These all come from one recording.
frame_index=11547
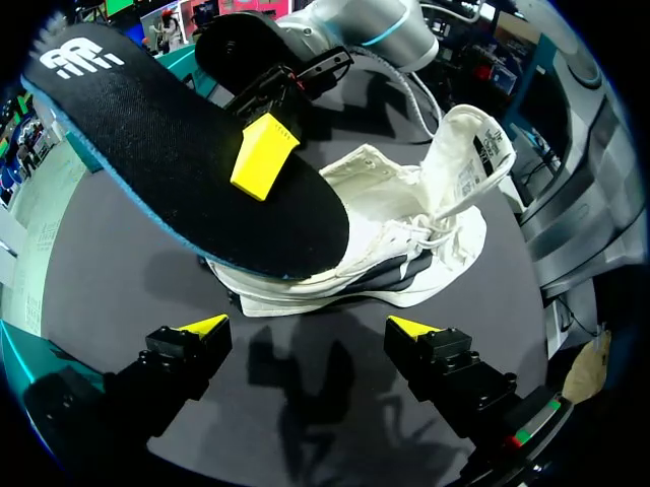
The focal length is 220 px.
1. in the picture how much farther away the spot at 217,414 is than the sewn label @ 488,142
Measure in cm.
4.9 centimetres
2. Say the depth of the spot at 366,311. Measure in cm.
20.0 centimetres
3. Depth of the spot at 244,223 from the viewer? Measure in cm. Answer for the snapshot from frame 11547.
9.0 centimetres
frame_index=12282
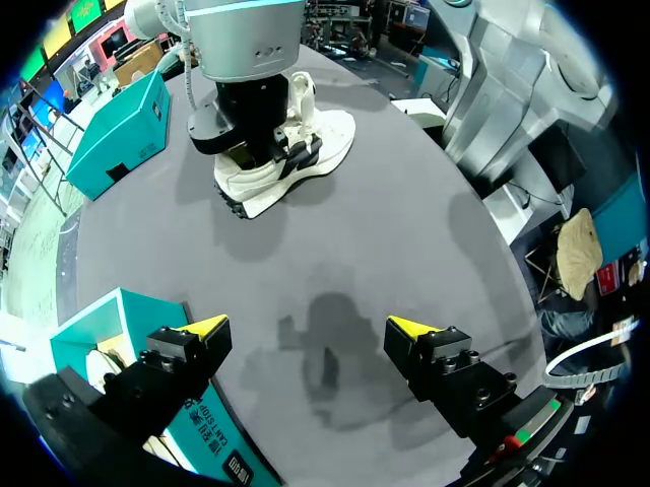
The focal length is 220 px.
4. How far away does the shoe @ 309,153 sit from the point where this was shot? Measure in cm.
31.5 centimetres
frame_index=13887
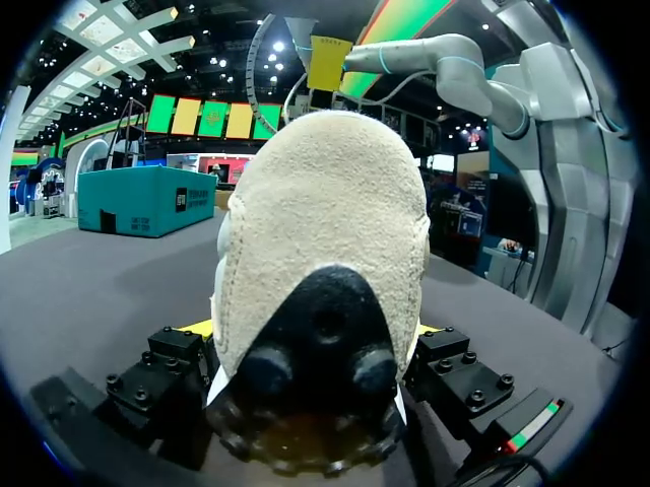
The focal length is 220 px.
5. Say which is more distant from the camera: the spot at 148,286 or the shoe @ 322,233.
the spot at 148,286
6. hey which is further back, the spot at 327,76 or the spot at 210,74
the spot at 210,74
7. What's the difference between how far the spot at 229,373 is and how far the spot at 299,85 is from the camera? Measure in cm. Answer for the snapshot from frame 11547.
4.1 centimetres
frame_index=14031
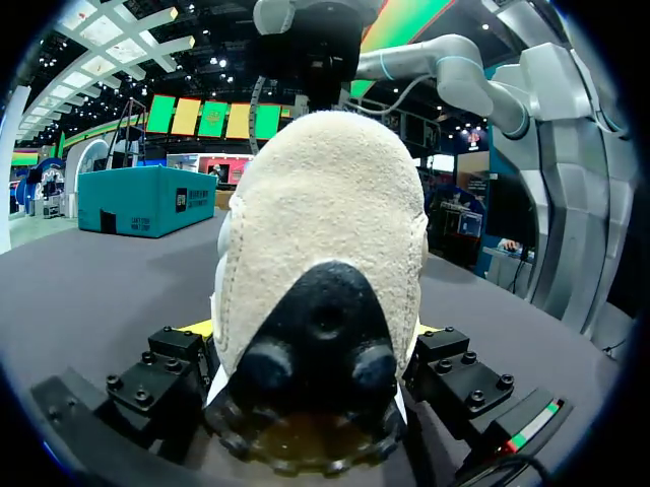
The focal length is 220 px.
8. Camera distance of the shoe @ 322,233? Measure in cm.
5.7 centimetres
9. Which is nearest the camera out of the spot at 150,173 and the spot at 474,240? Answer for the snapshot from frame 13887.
the spot at 150,173
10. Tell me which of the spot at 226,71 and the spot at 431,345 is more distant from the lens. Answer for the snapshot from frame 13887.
the spot at 226,71
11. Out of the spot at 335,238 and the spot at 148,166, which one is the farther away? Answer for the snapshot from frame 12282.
the spot at 148,166
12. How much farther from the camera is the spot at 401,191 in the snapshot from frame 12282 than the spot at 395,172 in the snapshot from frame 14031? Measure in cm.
30.9 centimetres
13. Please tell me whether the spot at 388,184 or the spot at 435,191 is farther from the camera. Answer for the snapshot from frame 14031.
the spot at 435,191
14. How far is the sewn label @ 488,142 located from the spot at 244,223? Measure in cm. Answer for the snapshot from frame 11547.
14.9 centimetres
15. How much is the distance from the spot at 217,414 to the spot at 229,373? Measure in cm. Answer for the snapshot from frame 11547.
5.1 centimetres
